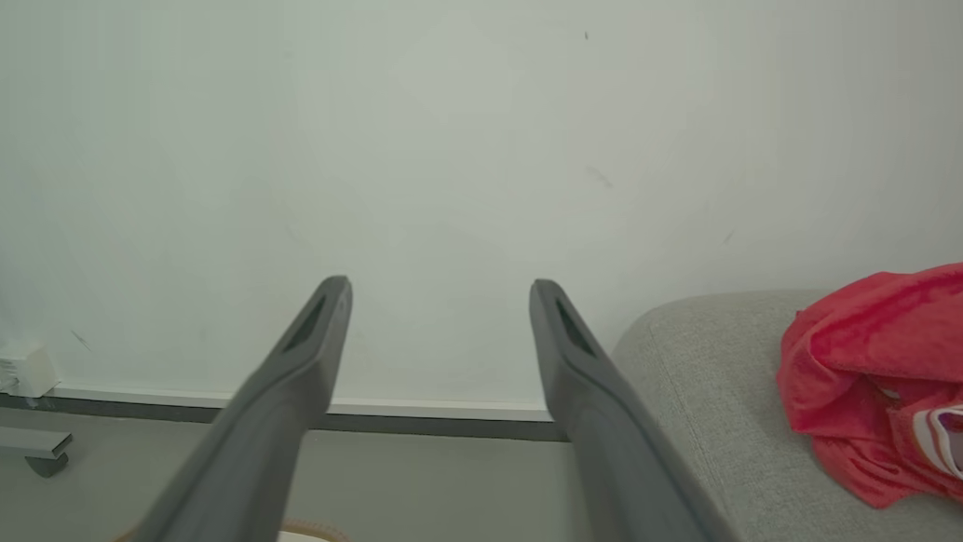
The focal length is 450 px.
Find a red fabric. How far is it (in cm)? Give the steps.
Pixel: (929, 334)
Opposite edges: (910, 275), (910, 494)
Size in the image = 494 - 275 = 219 px
Real size ~ 11.5 cm
Distance = focal length * real size / size in the image = 450 * 11.5 / 219 = 23.6 cm
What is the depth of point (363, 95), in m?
0.55
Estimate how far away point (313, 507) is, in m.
0.62
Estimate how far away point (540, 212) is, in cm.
57.4
